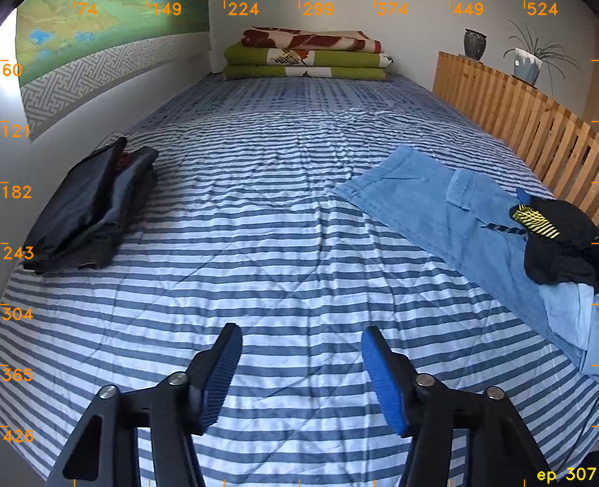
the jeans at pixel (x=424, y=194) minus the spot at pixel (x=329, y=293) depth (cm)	12.3
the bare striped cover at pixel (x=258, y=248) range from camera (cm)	34.2
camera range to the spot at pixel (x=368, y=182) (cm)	43.4
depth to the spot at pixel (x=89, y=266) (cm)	32.4
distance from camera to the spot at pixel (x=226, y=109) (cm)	76.9
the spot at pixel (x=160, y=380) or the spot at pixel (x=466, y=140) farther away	spot at pixel (x=466, y=140)
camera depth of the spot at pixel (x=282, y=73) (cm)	115.1
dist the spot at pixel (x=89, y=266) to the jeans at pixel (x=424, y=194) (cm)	60.4
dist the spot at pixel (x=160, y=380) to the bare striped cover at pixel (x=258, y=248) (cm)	21.1
